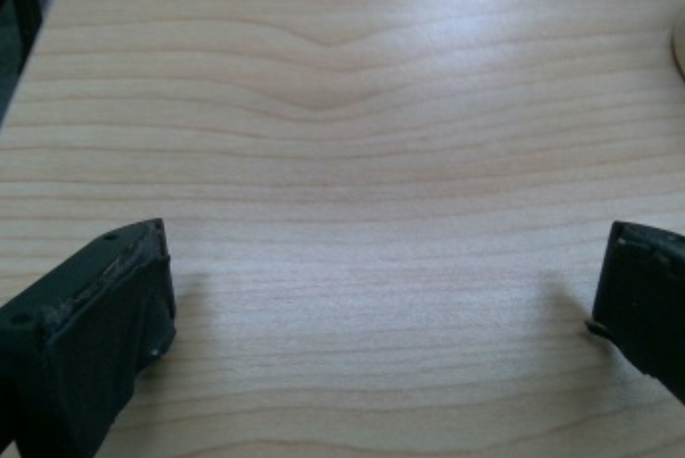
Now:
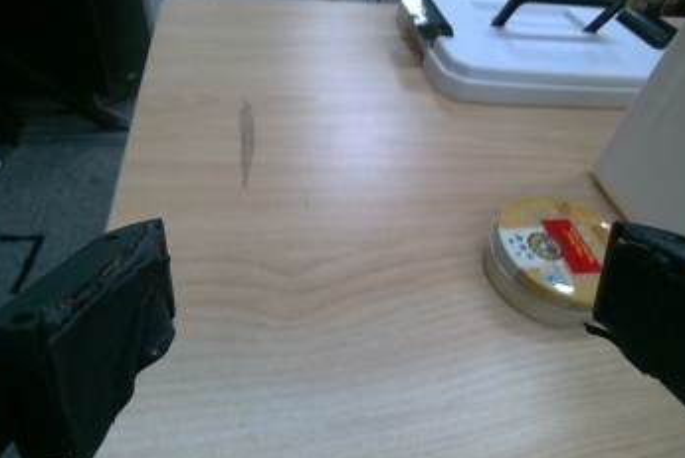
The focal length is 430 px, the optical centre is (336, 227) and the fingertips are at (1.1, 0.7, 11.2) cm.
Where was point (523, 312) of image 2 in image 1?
out of view
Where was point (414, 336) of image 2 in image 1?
[529, 151]
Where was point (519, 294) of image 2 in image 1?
out of view
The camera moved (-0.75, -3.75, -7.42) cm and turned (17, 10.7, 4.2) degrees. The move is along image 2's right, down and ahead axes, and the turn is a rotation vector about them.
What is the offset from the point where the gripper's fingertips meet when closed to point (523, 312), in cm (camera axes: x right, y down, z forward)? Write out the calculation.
Same point in image 1: out of view, so can't triangulate
Depth ≈ 20.9 cm
Right of the camera = (x - centre x) · depth / focal length = (523 - 336) · 20.9 / 430 = 9.1 cm
Down from the camera = (y - centre y) · depth / focal length = (312 - 227) · 20.9 / 430 = 4.1 cm
From the fingertips = (right, down, depth) - fingertips = (9.1, 4.1, 20.9) - (1.1, 0.7, 11.2) = (8.0, 3.4, 9.7) cm
Would the fingertips close on that exact spot? no
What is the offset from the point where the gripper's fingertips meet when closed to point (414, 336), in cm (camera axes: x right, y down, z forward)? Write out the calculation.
Same point in image 1: (529, 151)
Lens distortion: small
With the camera's turn undone = (529, 151) rotated by (-17, -10.7, -4.2) degrees = (436, 270)
Parallax in y = 270 - 336 = -66 px
Pixels from centre = 270 - 227 = 43 px
Depth = (focal length · move down - pixels from centre · move ahead) / parallax = (430 · (-3.75) - 43 · (-7.42)) / (-66) = (-1612.5 - (-319.06)) / (-66) = -1293.44 / (-66) = 19.6 cm
Right of the camera = (x - centre x) · depth / focal length = (414 - 336) · 19.6 / 430 = 3.6 cm
Down from the camera = (y - centre y) · depth / focal length = (336 - 227) · 19.6 / 430 = 5.0 cm
From the fingertips = (right, down, depth) - fingertips = (3.6, 5.0, 19.6) - (1.1, 0.7, 11.2) = (2.5, 4.3, 8.4) cm
Would the fingertips close on that exact spot? no
